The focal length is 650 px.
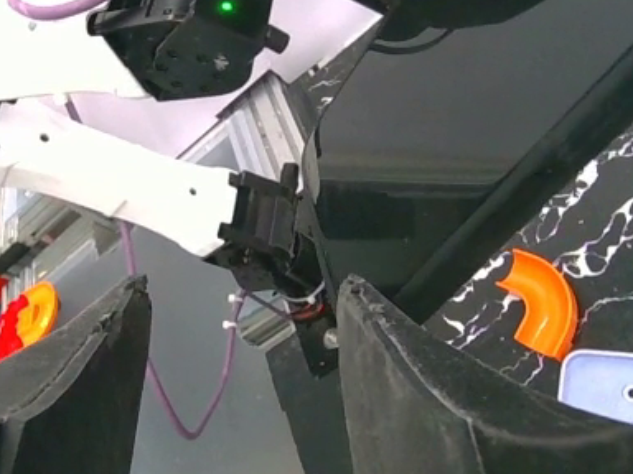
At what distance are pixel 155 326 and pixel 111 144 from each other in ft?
1.083

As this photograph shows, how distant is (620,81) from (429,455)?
71 mm

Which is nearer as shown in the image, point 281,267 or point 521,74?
point 521,74

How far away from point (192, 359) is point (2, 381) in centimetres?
63.7

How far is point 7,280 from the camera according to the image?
3.443ft

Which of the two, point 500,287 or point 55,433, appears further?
point 500,287

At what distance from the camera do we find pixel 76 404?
8.5 centimetres

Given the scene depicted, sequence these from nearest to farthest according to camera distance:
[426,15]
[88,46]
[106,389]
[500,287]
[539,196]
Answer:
[106,389], [539,196], [426,15], [88,46], [500,287]

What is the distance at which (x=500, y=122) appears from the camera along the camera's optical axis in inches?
5.12

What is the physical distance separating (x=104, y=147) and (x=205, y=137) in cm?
38.3

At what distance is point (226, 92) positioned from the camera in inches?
12.11

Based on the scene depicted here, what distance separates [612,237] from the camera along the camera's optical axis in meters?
0.494

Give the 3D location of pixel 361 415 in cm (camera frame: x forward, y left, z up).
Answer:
(12.1, -0.8, -3.3)

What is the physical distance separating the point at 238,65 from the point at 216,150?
548 mm

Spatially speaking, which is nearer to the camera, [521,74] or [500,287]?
[521,74]

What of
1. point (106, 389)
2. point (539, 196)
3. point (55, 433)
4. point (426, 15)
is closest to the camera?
point (55, 433)

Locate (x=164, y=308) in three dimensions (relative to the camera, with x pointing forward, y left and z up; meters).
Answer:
(0.763, 0.183, -0.086)

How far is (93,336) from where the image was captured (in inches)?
4.00

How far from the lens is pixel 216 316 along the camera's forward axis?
70.4 centimetres

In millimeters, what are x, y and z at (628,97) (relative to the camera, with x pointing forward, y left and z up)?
(113, -52, 24)

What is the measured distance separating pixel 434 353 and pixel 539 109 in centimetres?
5.2

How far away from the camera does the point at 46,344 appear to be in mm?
97

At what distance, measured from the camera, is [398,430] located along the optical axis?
0.094m
